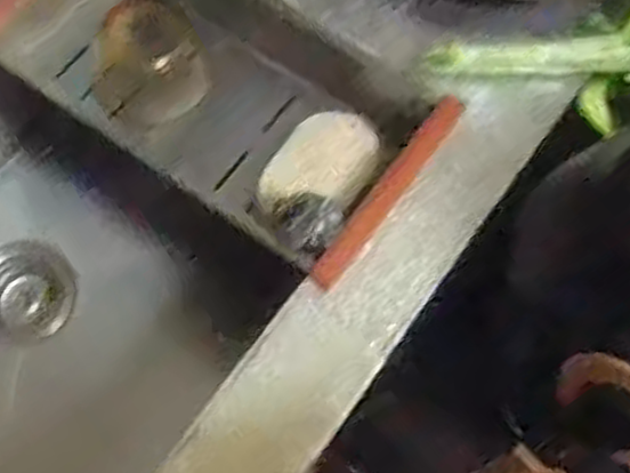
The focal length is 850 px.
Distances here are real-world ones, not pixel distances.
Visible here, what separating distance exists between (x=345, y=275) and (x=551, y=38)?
0.284 m

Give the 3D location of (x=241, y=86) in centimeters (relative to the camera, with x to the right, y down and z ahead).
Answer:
(-6.9, -13.7, 77.2)

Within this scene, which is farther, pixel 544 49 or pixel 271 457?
pixel 544 49

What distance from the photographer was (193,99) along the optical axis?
765mm

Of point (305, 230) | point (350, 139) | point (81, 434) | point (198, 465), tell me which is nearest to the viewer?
point (198, 465)

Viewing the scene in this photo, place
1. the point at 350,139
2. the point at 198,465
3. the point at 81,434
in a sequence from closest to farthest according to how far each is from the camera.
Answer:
the point at 198,465, the point at 350,139, the point at 81,434

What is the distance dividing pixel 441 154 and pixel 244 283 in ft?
0.841

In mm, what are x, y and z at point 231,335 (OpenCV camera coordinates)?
(-89, 102, 876)

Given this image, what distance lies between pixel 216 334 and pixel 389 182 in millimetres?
269

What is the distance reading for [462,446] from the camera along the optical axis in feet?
2.569

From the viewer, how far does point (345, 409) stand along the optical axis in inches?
24.77

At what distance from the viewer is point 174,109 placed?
2.501 ft

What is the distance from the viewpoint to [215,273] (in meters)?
0.872

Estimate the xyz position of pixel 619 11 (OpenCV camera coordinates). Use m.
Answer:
(0.251, -0.189, 0.755)

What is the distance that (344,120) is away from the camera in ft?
2.454

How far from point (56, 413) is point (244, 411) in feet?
0.980

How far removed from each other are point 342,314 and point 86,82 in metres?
0.313

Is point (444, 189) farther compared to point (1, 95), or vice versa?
point (1, 95)

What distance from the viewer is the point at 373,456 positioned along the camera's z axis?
1.069 m

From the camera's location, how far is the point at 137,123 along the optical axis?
76.1cm

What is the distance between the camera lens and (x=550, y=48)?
0.756 metres

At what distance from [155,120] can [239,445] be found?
311 millimetres

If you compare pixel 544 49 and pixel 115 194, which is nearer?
pixel 544 49
